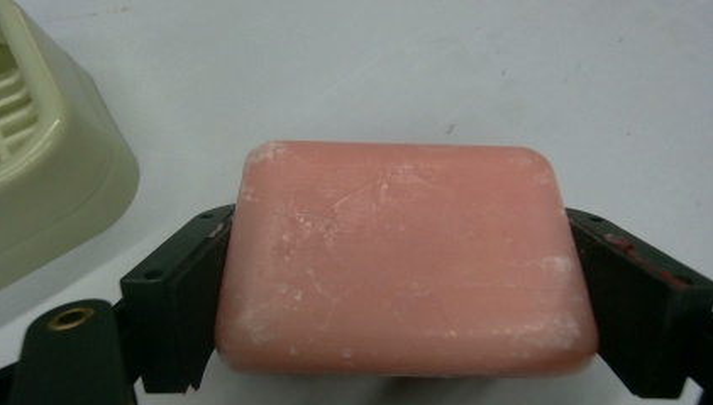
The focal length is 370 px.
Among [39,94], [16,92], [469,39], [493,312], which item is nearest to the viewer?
[493,312]

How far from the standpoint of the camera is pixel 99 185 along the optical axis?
10.9 centimetres

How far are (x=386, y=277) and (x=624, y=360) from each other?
4.8cm

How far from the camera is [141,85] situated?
145 mm

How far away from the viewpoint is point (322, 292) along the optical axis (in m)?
0.069

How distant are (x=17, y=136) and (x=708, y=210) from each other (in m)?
0.222

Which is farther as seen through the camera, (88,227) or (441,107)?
(441,107)

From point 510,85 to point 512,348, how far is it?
0.110 meters

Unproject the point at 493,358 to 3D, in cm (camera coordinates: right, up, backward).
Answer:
(2.5, -2.8, -6.5)

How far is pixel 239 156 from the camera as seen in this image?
129 millimetres

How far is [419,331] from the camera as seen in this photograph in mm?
66

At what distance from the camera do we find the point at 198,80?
0.145 metres

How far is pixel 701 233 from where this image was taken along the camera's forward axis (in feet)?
0.376

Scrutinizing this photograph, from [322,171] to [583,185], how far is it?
0.094 metres

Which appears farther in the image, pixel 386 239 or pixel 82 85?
pixel 82 85

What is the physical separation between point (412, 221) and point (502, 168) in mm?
25

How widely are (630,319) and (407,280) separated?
1.64 inches

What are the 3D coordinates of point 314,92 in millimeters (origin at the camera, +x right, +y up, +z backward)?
(-16, 42, -142)

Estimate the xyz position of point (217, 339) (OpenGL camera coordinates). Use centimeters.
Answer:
(-2.6, -2.6, -6.9)

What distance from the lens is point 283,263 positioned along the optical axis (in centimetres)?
7.1

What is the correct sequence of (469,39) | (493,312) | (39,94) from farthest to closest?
(469,39) → (39,94) → (493,312)

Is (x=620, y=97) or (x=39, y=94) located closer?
(x=39, y=94)

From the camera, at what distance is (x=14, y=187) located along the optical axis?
0.092m
